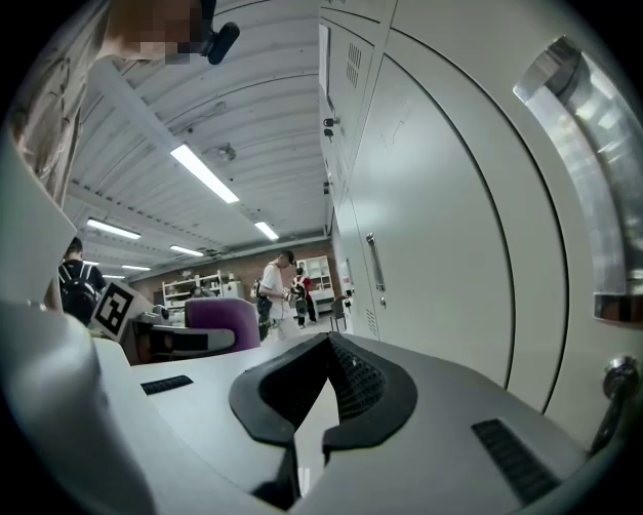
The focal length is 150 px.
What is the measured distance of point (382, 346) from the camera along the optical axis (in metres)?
0.089

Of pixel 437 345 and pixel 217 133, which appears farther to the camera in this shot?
pixel 217 133

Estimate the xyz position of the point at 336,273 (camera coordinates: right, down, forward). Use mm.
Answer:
(422, 437, 4218)

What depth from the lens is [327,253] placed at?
4.415 meters

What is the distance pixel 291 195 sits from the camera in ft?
9.517

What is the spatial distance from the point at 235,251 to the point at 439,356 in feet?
16.649

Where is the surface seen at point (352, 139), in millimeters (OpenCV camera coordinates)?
(59, -233, 258)

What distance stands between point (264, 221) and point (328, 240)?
191.0 centimetres

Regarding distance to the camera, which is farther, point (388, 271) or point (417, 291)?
point (388, 271)

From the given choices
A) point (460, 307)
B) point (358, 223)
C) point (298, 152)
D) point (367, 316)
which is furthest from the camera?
point (298, 152)

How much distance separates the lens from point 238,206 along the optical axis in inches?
106.64

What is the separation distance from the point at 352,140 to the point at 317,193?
2967 millimetres

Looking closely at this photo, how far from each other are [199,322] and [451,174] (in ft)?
0.935

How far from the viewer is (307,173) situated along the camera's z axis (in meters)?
2.380

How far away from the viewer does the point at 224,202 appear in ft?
8.444

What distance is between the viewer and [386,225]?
0.208 m

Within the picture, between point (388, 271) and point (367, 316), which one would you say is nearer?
point (388, 271)

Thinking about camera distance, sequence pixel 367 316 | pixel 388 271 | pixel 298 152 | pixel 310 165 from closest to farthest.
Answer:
pixel 388 271 → pixel 367 316 → pixel 298 152 → pixel 310 165

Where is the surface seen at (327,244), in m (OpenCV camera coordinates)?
(0.179, -0.372, 4.465)

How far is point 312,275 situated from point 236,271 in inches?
94.82

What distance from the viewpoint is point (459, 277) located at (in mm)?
91

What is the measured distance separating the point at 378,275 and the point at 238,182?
268.3 centimetres

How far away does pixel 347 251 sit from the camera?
55.2cm
